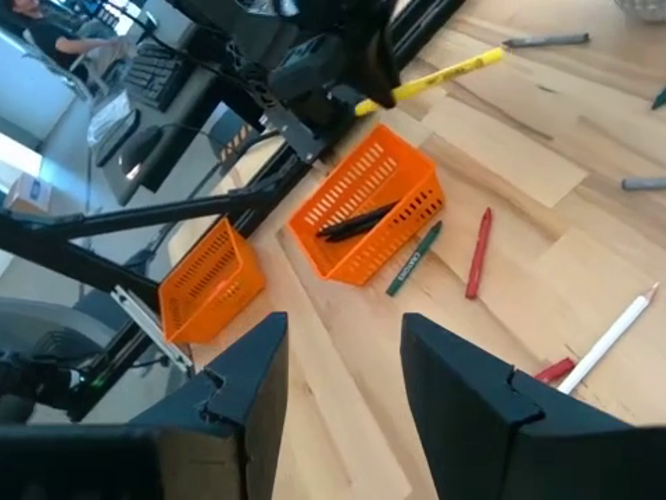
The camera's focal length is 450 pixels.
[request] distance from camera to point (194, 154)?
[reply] 38.2 inches.
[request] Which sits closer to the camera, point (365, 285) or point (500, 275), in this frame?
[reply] Point (500, 275).
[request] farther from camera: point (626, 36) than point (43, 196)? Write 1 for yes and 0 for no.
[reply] 0
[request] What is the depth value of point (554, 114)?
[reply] 16.7 inches.
